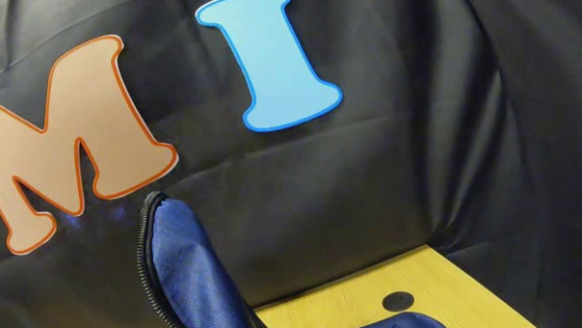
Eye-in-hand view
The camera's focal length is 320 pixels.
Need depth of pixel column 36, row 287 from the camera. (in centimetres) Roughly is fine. I'd estimate 37 cm.
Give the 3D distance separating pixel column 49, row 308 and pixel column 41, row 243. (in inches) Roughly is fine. Somewhere around 7 in.
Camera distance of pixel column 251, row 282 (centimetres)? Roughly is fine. 46 cm from the camera.
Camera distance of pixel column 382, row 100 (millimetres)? Close to 465 mm.
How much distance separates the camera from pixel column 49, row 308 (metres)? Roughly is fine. About 0.39 m.
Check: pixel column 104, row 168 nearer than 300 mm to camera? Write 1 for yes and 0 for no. 0
